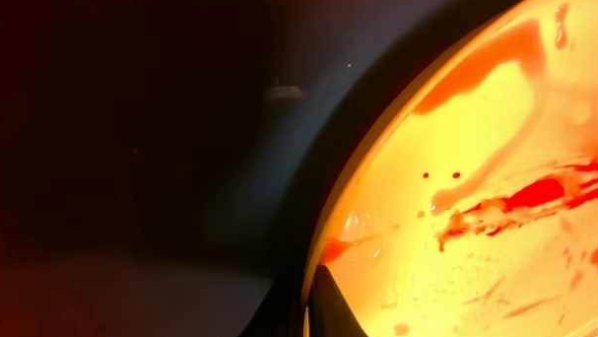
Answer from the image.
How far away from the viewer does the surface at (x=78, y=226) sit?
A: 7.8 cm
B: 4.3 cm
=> A
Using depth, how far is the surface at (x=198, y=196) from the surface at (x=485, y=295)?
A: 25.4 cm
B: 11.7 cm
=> B
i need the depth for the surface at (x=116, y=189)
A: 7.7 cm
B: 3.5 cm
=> A
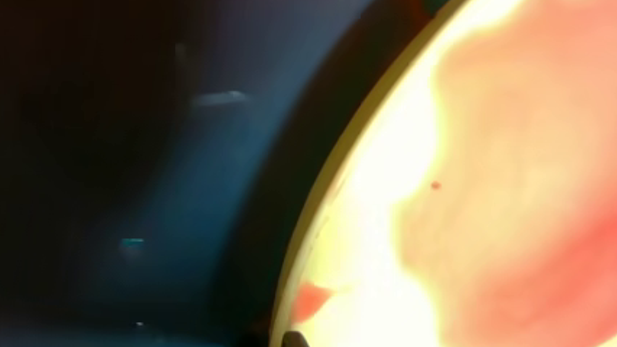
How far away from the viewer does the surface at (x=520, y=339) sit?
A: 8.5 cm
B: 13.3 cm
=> B
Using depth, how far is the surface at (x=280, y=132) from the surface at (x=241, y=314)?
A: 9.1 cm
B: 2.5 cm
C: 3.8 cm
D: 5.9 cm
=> C
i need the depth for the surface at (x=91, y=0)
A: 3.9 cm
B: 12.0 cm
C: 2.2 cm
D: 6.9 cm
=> D
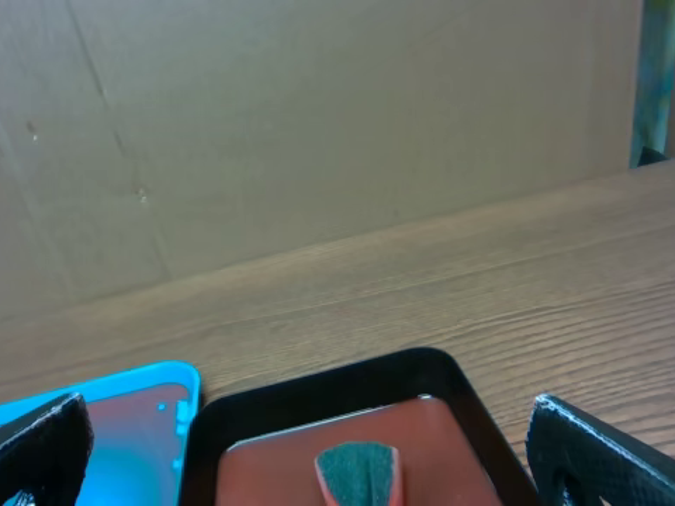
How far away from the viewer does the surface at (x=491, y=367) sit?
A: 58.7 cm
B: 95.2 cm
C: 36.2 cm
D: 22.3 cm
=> C
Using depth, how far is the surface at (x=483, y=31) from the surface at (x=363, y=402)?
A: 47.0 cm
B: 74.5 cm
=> A
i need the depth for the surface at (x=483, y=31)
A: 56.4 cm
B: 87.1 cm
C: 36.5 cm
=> A
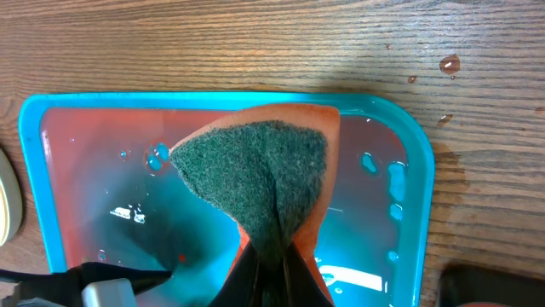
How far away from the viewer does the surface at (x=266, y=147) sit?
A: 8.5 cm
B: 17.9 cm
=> A
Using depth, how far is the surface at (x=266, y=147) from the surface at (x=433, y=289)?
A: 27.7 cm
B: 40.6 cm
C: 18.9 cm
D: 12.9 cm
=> C
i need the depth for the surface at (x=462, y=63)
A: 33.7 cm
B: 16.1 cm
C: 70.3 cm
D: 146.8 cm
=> B
